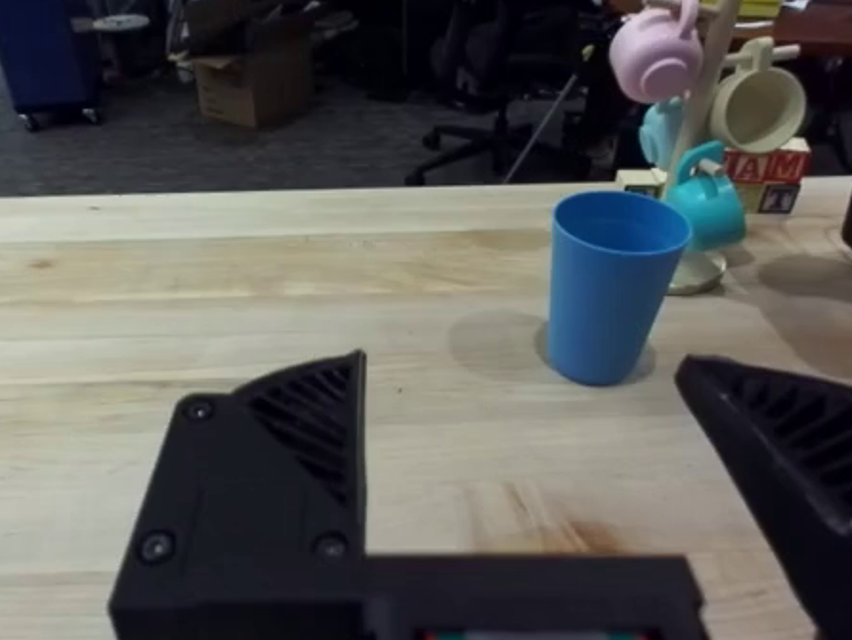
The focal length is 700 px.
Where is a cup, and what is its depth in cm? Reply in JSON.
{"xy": [610, 287], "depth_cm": 38.2}
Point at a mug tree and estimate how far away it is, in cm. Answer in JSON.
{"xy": [702, 130], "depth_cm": 48.1}
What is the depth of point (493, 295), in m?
0.48
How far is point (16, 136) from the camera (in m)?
2.64
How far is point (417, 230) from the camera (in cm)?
54.6
